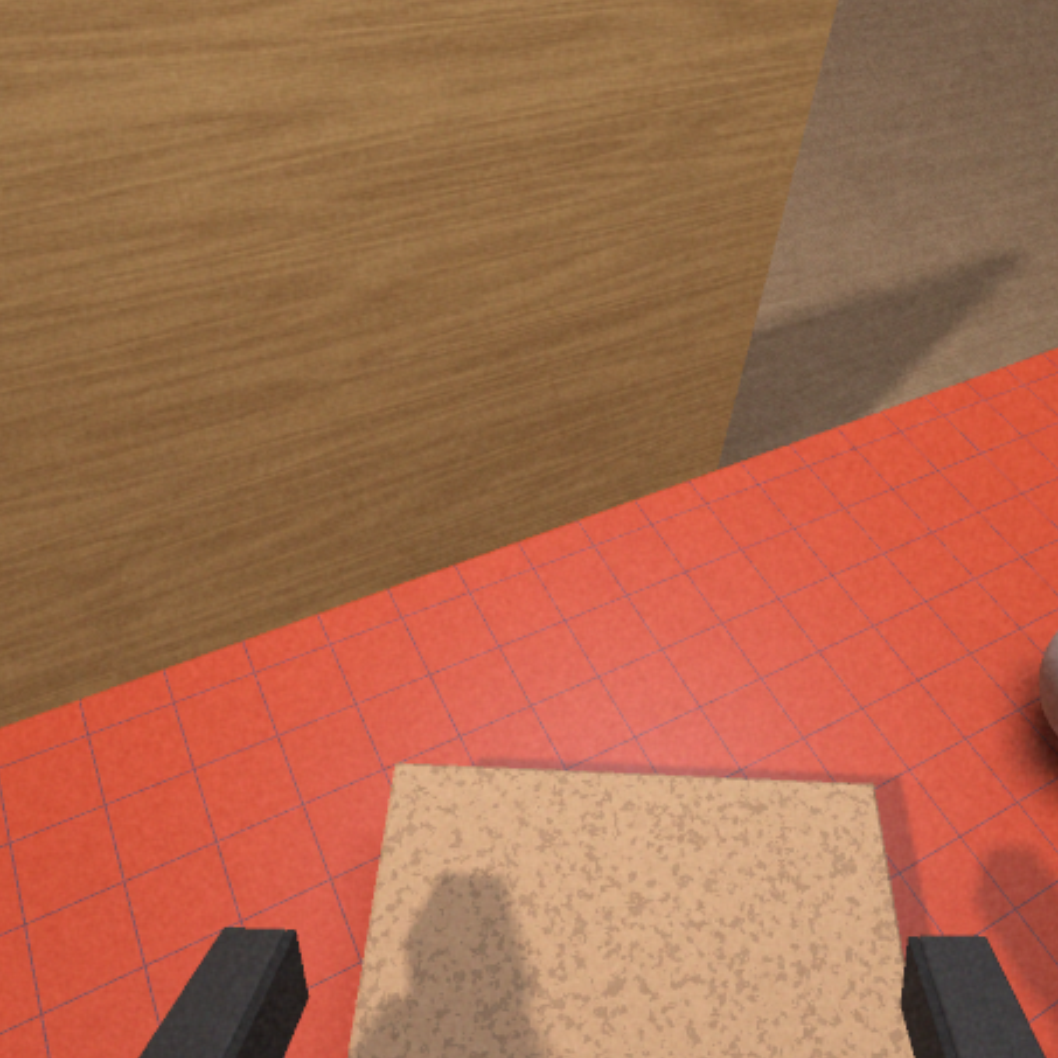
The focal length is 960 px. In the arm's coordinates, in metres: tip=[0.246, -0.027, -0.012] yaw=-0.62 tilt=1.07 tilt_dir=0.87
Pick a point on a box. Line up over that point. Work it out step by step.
Box: pixel (629, 937)
Spot straight below the gripper: (579, 1036)
Error right in the picture ≈ 0.009 m
Error up in the picture ≈ 0.017 m
Picture right, in the arm's axes = (cos(yaw), sin(yaw)) = (cos(-0.62), sin(-0.62)) = (0.814, -0.581)
Picture up, in the arm's axes = (-sin(yaw), cos(yaw)) = (0.581, 0.814)
Move = error right × picture right + error up × picture up = 0.009 × (0.814, -0.581) + 0.017 × (0.581, 0.814) = (0.017, 0.009) m
Target = tip + move = (0.246, -0.027) + (0.017, 0.009) = (0.263, -0.018) m
Length of the move = √(0.017² + 0.009²) = 0.019 m
Lined up before moving (within 0.02 m)? 0.019 < 0.02, so yes
